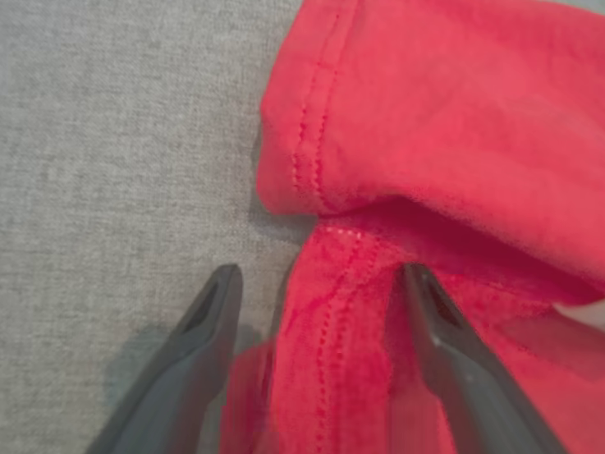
- Report the point-to-point distance between the spot at pixel [388, 268] and the stitched hem near [332, 343]. Answer in inches. Tell me briefly.
- Roughly 1 inch.
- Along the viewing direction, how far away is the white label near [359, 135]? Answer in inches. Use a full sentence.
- I don't see the white label anywhere in the frame.
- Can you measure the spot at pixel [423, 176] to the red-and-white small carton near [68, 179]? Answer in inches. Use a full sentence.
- I'd need a view that shows the red-and-white small carton, and this one doesn't.
- Give me the depth of the spot at pixel [143, 305]. Answer in inches. Tell me briefly.
- 4 inches from the camera.
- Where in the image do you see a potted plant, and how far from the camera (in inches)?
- I'd need a view that shows the potted plant, and this one doesn't.
